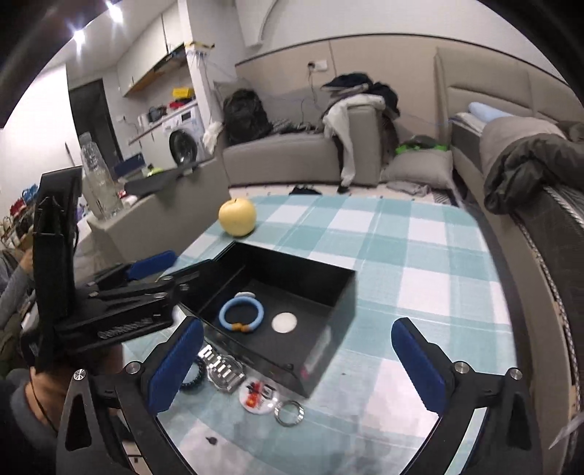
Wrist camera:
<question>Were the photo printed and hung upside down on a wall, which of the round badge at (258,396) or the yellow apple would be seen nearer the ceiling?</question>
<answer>The round badge</answer>
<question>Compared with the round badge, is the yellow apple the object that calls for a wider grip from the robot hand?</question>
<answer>Yes</answer>
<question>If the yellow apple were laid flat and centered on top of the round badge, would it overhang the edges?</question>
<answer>Yes</answer>
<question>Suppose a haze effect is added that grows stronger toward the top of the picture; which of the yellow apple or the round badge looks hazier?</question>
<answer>The yellow apple</answer>
